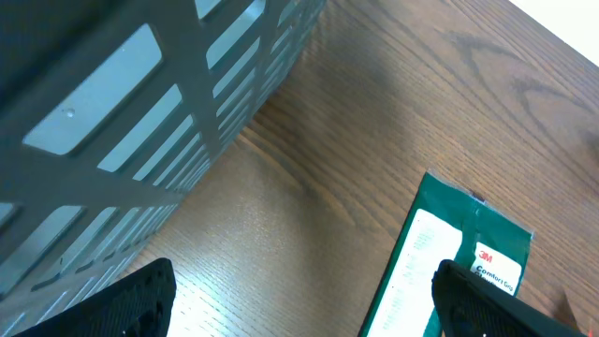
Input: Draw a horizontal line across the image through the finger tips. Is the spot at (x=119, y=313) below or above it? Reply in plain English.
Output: The spot at (x=119, y=313) appears below the finger tips in the image.
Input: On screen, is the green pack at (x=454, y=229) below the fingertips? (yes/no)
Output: No.
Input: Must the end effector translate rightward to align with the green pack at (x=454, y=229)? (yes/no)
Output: yes
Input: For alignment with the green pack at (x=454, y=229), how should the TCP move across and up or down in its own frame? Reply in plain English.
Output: The gripper should go 15.3 centimetres right and 11.5 centimetres down.
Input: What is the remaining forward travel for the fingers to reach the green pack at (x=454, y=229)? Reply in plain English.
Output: Approximately 17.5 centimetres.
